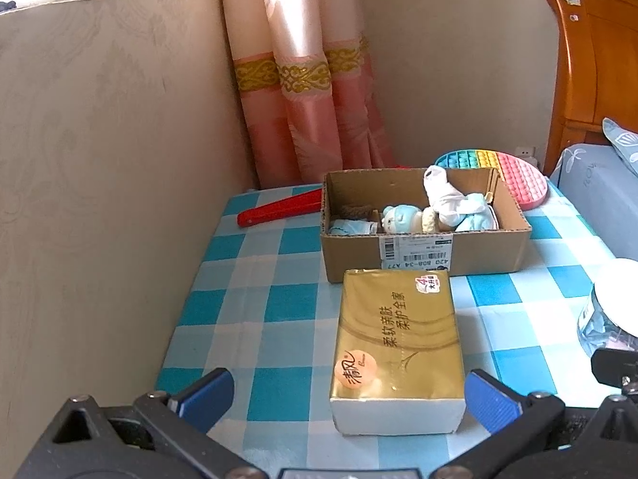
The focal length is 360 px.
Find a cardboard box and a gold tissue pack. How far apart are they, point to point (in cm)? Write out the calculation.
Cardboard box: at (425, 252), depth ≈ 35.8 cm
Gold tissue pack: at (395, 349), depth ≈ 25.0 cm
Offset across the image ≈ 9.1 cm
Depth offset = 35.8 - 25.0 = 10.8 cm
Straight-line distance = √(offset across the image² + depth offset²) = √(9.1² + 10.8²) = 14.1 cm
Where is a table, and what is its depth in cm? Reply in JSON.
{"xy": [239, 272], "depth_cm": 42.7}
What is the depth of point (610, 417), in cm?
7.1
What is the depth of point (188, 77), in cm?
39.4
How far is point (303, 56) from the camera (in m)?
0.467
